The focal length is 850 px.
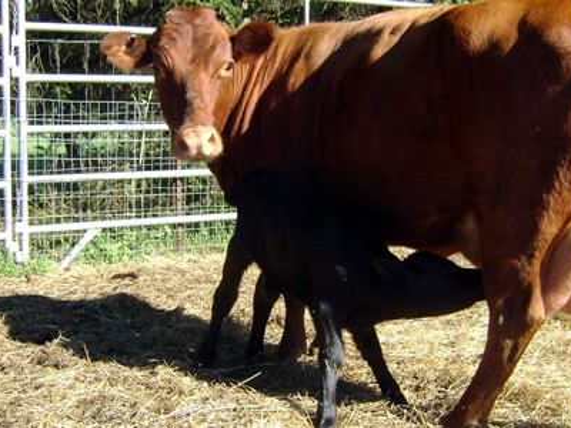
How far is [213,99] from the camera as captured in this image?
4479 millimetres

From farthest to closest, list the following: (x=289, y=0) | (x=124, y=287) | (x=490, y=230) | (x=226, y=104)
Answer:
1. (x=289, y=0)
2. (x=124, y=287)
3. (x=226, y=104)
4. (x=490, y=230)

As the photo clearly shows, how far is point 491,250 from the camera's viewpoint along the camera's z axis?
10.6 feet

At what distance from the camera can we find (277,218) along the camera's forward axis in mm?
3905

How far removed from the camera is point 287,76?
447cm

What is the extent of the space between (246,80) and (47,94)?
4365 millimetres

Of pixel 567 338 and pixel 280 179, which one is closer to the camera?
pixel 280 179

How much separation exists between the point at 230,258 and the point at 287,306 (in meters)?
0.40

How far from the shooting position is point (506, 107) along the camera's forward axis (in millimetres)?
3105

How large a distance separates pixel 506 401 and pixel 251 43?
2.32 metres

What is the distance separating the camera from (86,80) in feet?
22.9

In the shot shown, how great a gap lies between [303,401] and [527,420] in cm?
102

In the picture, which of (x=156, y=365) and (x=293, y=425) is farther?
(x=156, y=365)

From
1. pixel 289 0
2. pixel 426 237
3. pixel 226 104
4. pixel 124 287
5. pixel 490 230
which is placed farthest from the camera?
pixel 289 0

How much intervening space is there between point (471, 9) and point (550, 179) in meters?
0.78

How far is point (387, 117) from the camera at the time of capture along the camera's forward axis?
3590 mm

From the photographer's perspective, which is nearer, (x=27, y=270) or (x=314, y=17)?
(x=27, y=270)

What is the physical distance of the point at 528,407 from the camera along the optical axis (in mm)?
3959

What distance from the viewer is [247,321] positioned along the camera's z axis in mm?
5357

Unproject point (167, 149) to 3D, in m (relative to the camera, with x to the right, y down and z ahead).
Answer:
(-1.12, -0.62, 8.06)

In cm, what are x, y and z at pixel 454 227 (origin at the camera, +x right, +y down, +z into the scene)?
(73, 6, 363)

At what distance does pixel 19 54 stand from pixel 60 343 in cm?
300

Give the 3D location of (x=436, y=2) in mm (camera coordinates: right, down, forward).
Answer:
(1645, -2315, 9234)
